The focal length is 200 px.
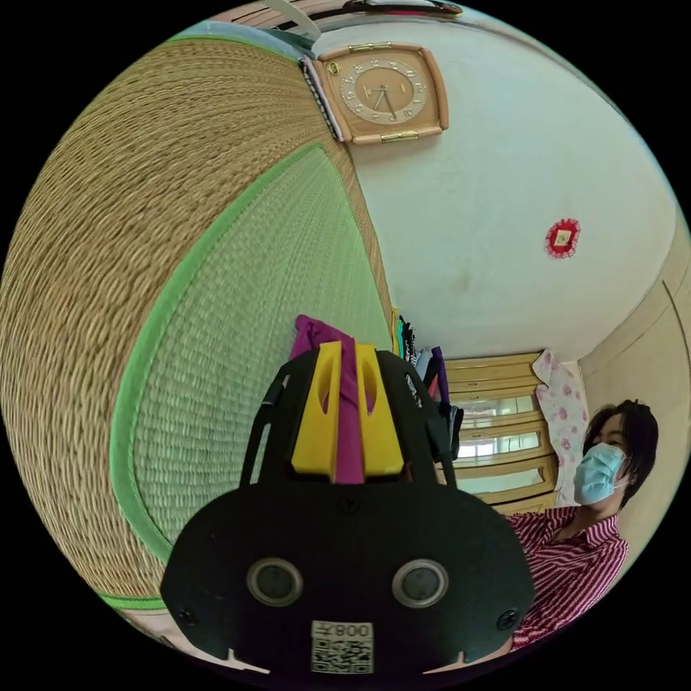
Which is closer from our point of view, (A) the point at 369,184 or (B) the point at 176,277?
(B) the point at 176,277

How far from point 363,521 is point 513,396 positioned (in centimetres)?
254.0

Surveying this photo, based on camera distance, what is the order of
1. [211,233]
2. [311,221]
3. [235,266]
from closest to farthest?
[211,233]
[235,266]
[311,221]

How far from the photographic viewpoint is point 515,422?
1.654 meters

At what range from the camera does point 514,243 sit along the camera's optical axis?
2.696 ft

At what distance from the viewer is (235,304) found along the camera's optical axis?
16.2 centimetres

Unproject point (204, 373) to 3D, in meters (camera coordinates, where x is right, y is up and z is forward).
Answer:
(-0.105, -0.016, 0.126)

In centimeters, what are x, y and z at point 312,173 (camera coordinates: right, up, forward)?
(-7.3, 36.7, 31.7)

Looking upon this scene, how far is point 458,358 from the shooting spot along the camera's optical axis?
2.179 meters

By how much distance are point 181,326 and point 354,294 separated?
48.4 cm

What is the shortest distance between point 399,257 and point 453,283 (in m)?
0.442

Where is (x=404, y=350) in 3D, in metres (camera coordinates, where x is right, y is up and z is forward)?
(0.396, 0.012, 1.394)

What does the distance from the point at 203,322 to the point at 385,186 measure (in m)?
0.973

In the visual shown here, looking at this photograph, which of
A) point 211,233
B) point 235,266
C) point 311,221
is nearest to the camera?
point 211,233

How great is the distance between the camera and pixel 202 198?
4.57 inches

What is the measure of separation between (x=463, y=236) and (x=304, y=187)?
3.200 feet

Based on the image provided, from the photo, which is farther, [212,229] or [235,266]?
[235,266]

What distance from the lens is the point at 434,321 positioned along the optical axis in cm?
161.7

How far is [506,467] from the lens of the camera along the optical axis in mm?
1496

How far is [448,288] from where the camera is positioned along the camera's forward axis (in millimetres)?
1261

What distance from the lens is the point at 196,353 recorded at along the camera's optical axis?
12.1 centimetres

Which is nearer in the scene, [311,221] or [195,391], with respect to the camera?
[195,391]

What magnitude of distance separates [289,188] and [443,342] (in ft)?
6.475
